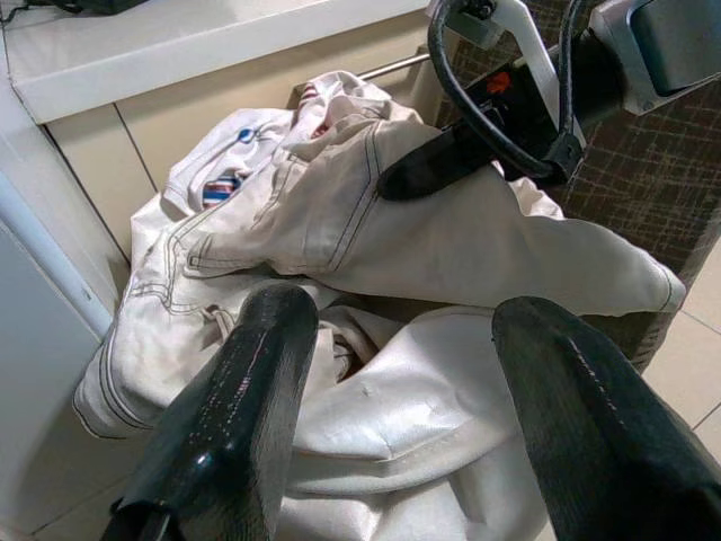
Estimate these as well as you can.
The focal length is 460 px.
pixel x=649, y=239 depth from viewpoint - 456 millimetres
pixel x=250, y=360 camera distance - 69 millimetres
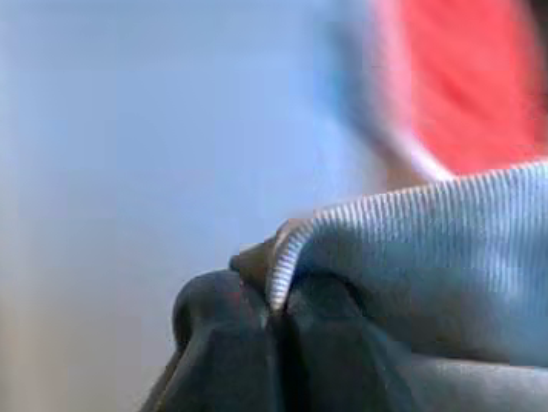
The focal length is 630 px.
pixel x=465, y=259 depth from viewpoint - 95 millimetres
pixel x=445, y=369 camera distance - 100 millimetres
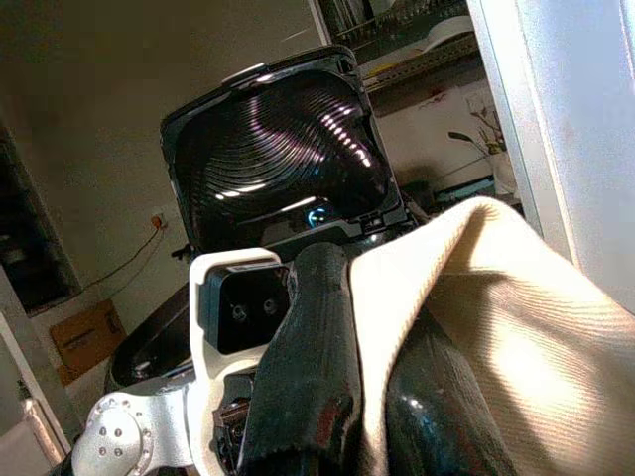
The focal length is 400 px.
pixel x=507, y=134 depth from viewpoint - 399 millimetres
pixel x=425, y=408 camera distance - 55 millimetres
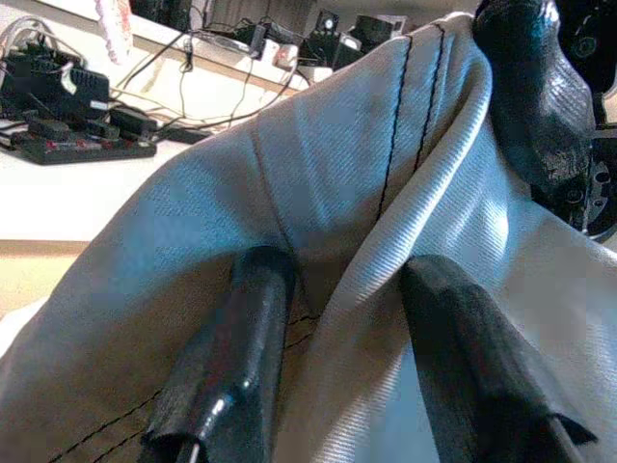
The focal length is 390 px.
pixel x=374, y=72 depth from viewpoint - 88 millimetres
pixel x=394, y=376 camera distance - 95 millimetres
